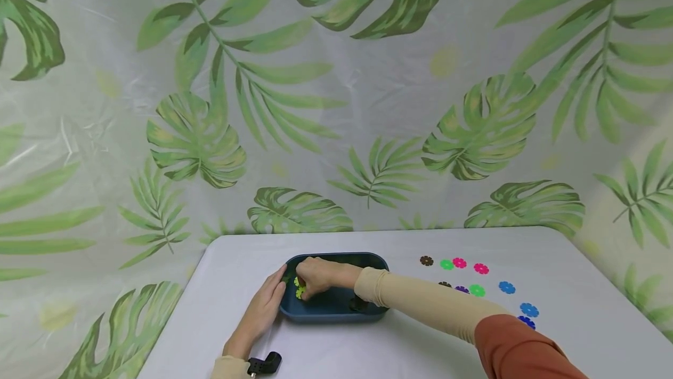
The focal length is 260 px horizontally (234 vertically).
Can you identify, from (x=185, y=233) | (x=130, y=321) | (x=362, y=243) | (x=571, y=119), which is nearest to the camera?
(x=130, y=321)

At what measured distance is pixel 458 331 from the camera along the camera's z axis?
35.7 centimetres

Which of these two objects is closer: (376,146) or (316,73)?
(316,73)

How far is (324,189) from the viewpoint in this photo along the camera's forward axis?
656mm

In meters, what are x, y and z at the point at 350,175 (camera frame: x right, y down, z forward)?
(0.033, -0.038, 0.617)

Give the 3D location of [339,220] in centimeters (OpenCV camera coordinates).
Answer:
(0.8, 9.7, 73.8)

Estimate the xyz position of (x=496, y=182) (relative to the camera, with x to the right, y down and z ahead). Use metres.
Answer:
(0.388, -0.020, 0.636)

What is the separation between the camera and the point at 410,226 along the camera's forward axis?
746 millimetres

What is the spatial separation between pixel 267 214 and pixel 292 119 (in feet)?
1.09

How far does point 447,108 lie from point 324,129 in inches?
9.55

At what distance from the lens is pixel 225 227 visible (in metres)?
0.78

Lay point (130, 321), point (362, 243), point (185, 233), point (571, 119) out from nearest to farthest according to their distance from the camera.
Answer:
point (130, 321)
point (571, 119)
point (185, 233)
point (362, 243)

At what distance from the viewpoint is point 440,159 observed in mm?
584

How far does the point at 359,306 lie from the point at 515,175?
0.49 meters

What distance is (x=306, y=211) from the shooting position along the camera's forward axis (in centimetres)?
70.6

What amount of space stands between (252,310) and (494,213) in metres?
0.67

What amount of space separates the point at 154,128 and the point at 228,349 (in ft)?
1.65

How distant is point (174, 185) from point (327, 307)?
46.3 centimetres

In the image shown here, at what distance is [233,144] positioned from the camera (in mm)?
583

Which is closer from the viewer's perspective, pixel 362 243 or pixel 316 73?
pixel 316 73

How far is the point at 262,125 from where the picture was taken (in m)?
0.55

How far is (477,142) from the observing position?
56.8 centimetres

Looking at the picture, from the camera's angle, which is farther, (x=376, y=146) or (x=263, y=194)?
(x=263, y=194)
